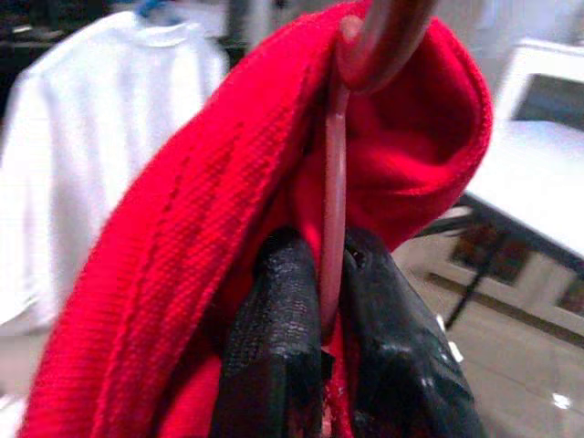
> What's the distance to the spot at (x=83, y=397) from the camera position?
0.064 metres
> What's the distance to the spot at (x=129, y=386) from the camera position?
0.066 metres
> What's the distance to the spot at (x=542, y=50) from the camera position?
1.045 metres
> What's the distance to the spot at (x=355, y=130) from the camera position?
0.091 metres
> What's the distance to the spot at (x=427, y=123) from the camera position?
0.088 metres
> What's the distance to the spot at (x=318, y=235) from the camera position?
0.083 metres
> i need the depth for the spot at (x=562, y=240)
0.348 metres
